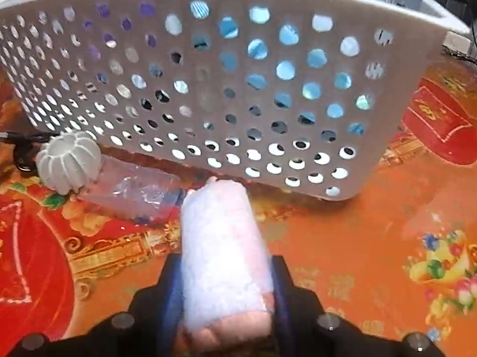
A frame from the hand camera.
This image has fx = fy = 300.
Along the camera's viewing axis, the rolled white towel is 11.7 cm out.
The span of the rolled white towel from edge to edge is 3.5 cm.
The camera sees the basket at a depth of 11.0 cm.
